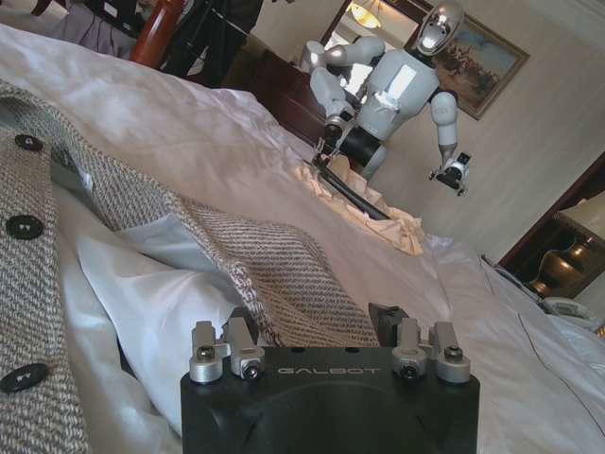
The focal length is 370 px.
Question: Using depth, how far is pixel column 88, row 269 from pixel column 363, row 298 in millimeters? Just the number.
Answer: 424

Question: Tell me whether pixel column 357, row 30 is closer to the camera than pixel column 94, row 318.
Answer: No

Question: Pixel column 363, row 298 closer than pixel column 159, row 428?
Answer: No

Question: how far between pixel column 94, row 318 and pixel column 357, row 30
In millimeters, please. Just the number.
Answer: 3580

